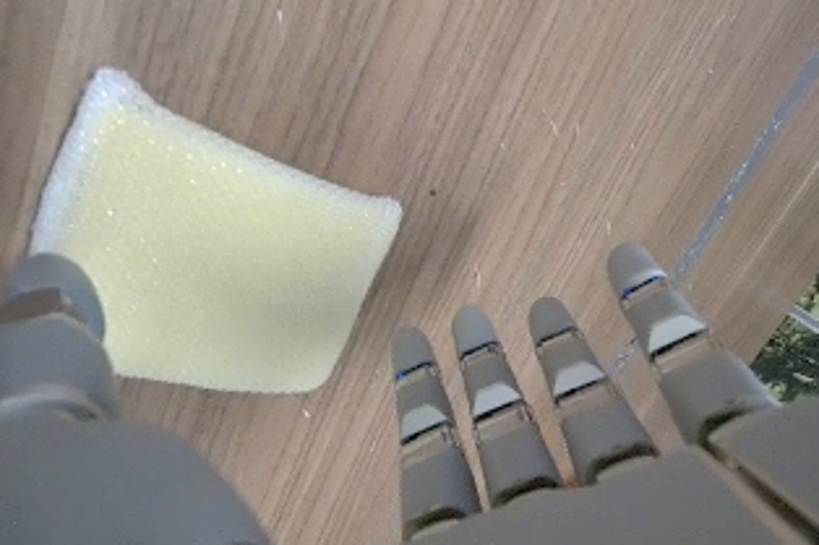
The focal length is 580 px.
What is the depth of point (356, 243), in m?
0.207
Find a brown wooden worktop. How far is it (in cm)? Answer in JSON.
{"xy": [465, 16], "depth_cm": 19.4}
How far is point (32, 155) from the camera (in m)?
0.147
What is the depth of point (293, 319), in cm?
21.2
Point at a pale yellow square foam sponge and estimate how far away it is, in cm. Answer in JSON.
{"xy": [209, 251], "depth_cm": 17.9}
